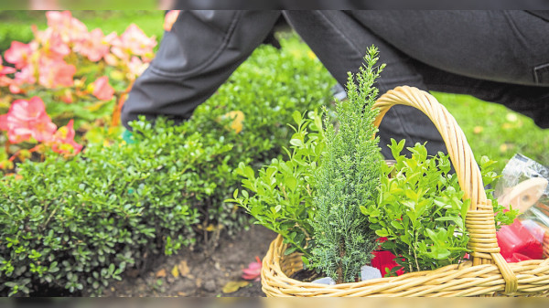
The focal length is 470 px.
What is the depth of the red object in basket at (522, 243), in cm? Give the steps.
Edge pixels: (497, 240), (542, 240)
Physical span ≈ 12.3 cm
Apparent span = 542 - 497 = 45 px
Distance from the camera = focal length · physical span / apparent span = 470 · 12.3 / 45 = 128.5 cm
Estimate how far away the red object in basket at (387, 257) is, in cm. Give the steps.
Edge pixels: (379, 238), (398, 275)
Physical span ≈ 11.6 cm
Apparent span = √((398 - 379)² + (275 - 238)²) = 42 px
Distance from the camera = focal length · physical span / apparent span = 470 · 11.6 / 42 = 129.8 cm
